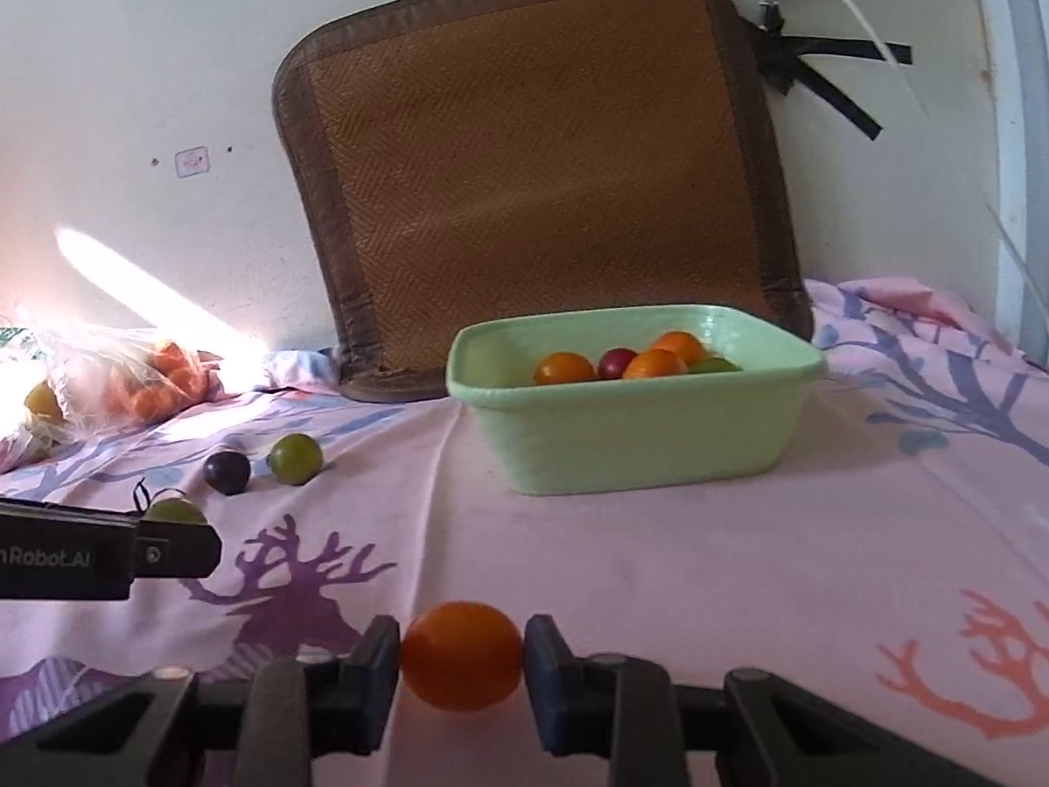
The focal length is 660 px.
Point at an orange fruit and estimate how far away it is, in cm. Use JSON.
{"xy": [461, 656], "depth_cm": 13.5}
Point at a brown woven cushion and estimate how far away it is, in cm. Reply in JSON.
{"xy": [548, 138], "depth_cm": 45.4}
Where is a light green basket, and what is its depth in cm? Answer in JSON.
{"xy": [699, 426], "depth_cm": 25.9}
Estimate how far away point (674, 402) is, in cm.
25.1
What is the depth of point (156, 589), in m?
0.258
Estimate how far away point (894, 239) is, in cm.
46.2
